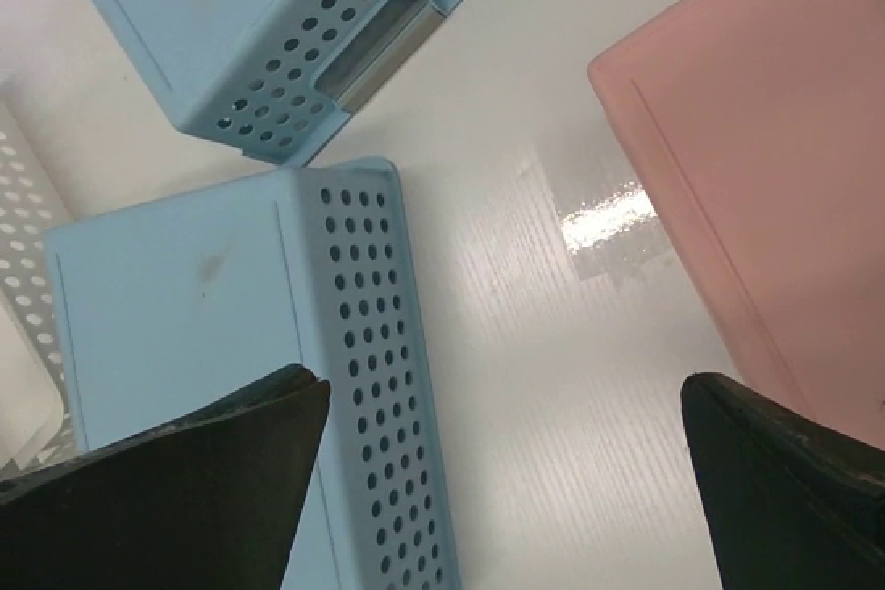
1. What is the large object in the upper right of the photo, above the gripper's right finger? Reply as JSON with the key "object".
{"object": "pink plastic container"}
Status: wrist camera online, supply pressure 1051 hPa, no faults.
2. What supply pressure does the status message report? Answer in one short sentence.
The supply pressure is 1051 hPa.
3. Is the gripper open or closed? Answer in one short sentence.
The gripper is open.
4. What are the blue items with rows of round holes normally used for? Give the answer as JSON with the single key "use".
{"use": "storing and organizing small items"}
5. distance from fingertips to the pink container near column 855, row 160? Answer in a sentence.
I estimate 15.7 centimeters.
